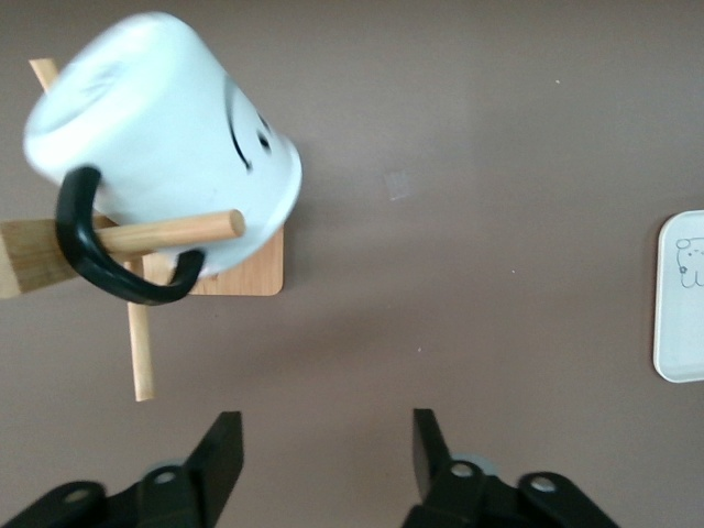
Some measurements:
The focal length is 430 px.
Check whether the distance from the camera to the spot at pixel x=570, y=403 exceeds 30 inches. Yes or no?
No.
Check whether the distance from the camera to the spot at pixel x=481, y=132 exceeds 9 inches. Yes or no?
Yes.
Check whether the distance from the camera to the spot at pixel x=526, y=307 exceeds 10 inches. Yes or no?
Yes.
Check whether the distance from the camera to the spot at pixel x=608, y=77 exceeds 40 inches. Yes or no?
No.
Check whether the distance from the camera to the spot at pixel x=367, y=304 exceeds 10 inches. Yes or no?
Yes.
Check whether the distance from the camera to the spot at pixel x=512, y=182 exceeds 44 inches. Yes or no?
No.
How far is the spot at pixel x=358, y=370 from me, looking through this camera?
Looking through the camera, the spot at pixel x=358, y=370 is about 19.9 inches away.
